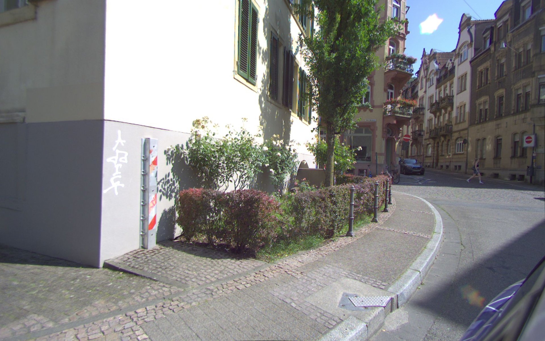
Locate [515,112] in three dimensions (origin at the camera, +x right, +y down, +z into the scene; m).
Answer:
(20.21, -4.35, 23.07)

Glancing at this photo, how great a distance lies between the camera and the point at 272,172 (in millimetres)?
7511

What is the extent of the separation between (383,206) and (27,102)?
26.8 ft

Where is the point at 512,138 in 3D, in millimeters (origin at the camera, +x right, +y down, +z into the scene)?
(20136, -2310, 23321)

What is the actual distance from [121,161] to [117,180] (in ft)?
0.80

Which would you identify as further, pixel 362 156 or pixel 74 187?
pixel 362 156

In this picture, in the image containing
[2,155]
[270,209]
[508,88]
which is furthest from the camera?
[508,88]

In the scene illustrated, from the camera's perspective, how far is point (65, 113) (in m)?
3.60

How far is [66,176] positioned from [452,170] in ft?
127

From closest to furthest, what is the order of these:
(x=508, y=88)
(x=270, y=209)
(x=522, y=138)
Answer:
(x=270, y=209), (x=522, y=138), (x=508, y=88)

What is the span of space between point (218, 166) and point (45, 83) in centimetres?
267

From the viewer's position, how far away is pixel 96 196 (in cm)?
340

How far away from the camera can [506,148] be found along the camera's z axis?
79.1 feet

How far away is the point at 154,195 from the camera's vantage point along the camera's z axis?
414 cm

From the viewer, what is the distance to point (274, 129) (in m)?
8.65

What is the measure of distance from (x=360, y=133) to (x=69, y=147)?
22283 millimetres

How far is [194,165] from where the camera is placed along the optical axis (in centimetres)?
496

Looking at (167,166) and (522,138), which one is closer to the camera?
(167,166)

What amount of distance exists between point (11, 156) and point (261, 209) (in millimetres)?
4589

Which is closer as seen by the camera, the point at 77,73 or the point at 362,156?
the point at 77,73

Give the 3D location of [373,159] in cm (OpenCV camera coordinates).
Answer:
(846, -61, 2267)

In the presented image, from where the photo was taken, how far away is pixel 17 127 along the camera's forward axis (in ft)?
12.9

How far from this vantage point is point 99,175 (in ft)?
11.1
